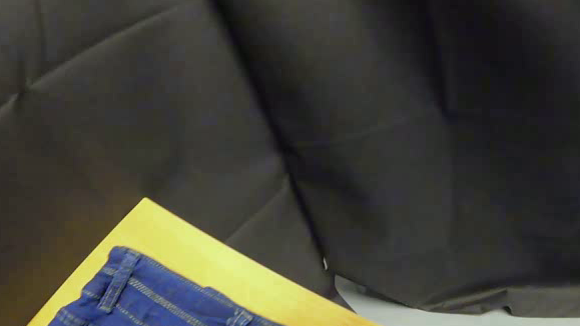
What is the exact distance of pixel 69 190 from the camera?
0.27 meters

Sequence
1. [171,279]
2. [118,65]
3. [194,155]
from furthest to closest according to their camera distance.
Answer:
[194,155], [118,65], [171,279]

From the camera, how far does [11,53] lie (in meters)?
0.19

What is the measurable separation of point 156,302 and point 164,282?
0.02 m

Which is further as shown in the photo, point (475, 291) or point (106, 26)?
point (475, 291)

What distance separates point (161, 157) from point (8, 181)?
190 mm

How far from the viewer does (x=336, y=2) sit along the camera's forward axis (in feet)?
1.22

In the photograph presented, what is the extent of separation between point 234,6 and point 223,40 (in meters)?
0.06

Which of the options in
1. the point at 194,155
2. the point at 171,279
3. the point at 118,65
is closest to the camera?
the point at 171,279

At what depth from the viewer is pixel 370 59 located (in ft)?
1.35

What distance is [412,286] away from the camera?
621 millimetres

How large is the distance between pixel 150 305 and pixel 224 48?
1.260 feet

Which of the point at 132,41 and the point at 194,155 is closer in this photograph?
the point at 132,41

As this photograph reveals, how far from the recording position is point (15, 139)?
20.8 cm

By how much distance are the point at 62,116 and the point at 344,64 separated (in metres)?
0.35

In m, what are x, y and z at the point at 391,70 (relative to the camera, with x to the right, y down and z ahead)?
(0.141, -0.147, 0.412)

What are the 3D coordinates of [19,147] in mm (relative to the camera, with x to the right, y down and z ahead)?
(-239, -27, 212)

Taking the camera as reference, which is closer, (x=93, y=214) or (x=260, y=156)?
(x=93, y=214)

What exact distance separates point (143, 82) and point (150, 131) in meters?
0.07

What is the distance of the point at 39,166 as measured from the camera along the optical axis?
233 millimetres

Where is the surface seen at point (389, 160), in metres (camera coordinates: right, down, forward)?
(0.157, -0.008, 0.492)

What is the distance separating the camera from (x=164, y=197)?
1.257 ft

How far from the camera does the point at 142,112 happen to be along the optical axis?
33.4cm
